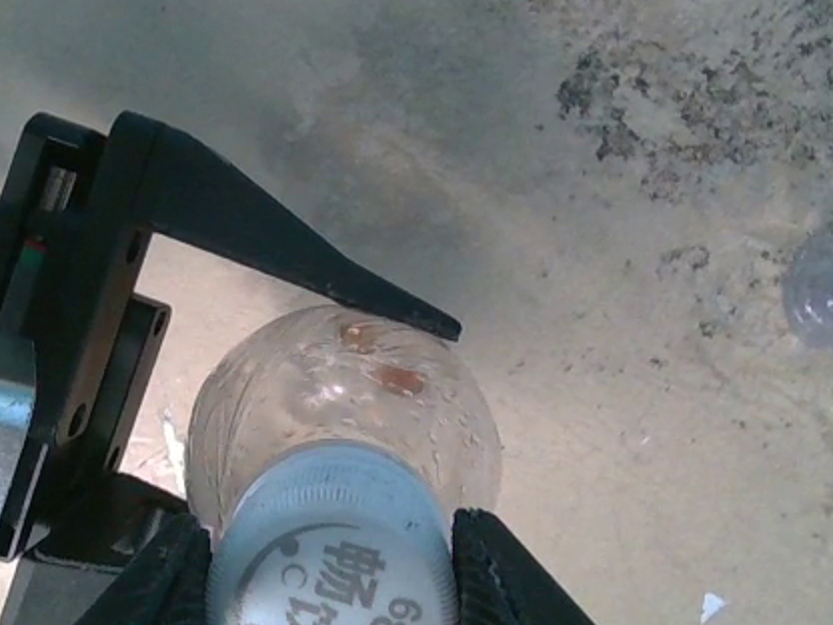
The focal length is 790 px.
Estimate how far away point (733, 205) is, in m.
0.343
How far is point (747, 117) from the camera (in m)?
0.344
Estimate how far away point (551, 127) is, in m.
0.349
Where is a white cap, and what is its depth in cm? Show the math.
Location: (331, 575)
Endpoints: (209, 591), (453, 591)
Size in pixels = 453 - 209 = 244 px
Physical size ≈ 2.8 cm
Distance = focal length * physical size / size in pixels = 790 * 2.8 / 244 = 9.1 cm
